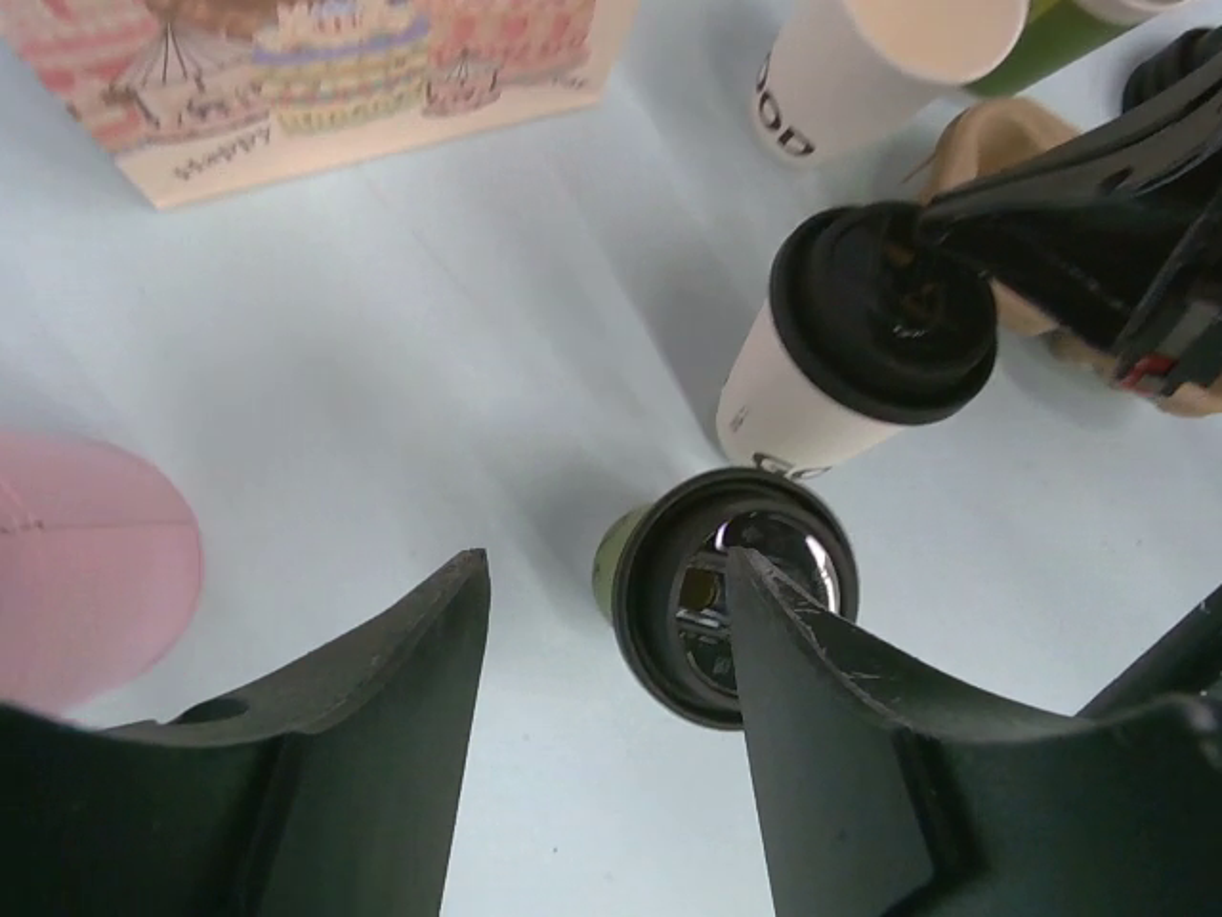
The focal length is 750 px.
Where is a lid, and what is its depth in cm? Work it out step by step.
Pixel: (881, 316)
Endpoints: (803, 228), (965, 401)
Span in the image = √((965 - 803)² + (401 - 228)²) = 237 px
Actual span ≈ 8.7 cm
Depth = focal length × actual span / span in the image = 750 × 8.7 / 237 = 27.5 cm
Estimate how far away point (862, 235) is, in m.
0.271
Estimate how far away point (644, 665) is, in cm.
24.8
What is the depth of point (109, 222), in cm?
31.3
